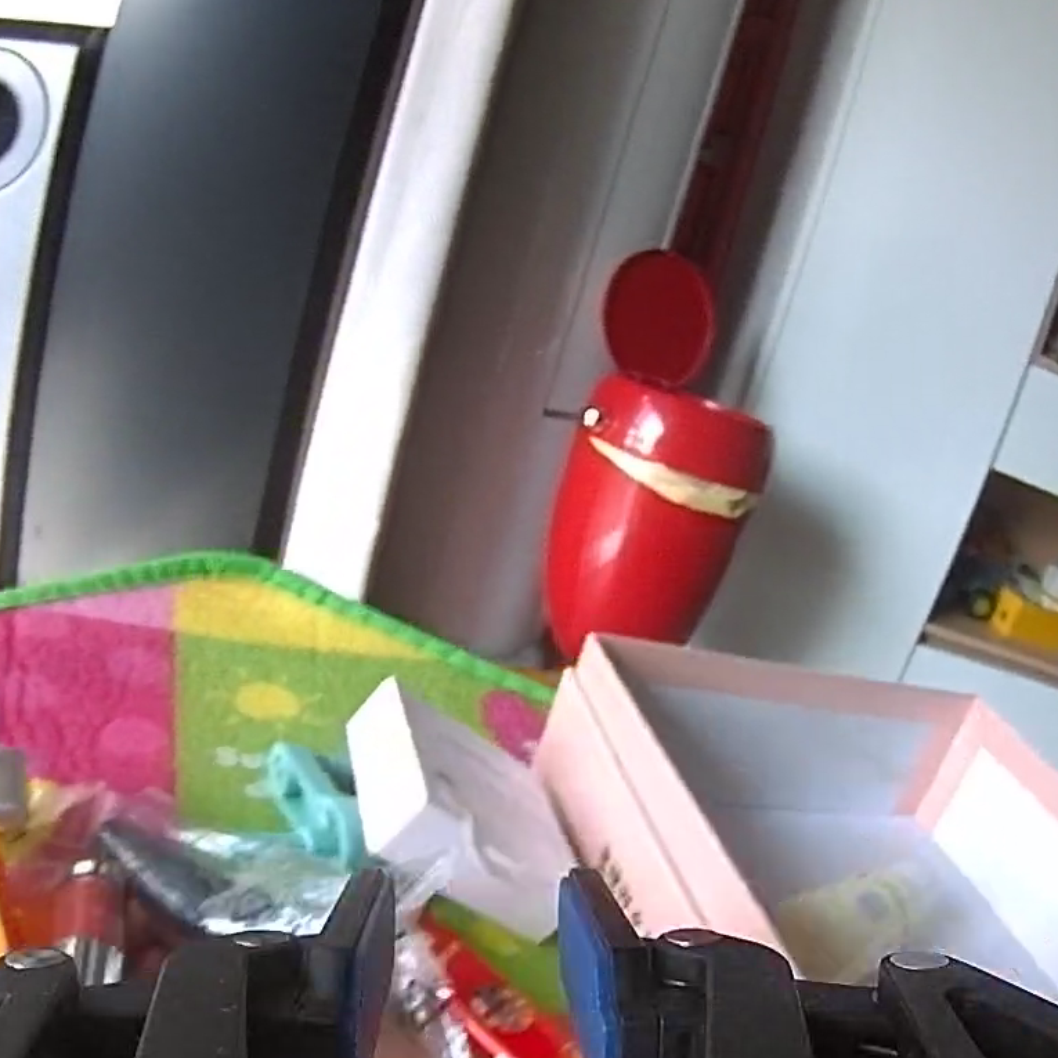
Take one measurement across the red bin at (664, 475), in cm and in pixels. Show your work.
True size ≈ 24.1 cm
Opposite edges: (571, 445), (761, 490)
Size in pixels = √((761 − 571)² + (490 − 445)²) = 195 px
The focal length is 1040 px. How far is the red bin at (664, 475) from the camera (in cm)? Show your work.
Depth = focal length × true size ÷ size in pixels = 1040 × 24.1 ÷ 195 = 128.5 cm
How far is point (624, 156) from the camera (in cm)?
127.5
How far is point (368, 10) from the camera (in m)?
0.986
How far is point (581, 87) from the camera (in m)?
1.233
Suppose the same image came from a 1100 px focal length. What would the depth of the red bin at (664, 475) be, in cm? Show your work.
Depth = focal length × true size ÷ size in pixels = 1100 × 24.1 ÷ 195 = 135.9 cm
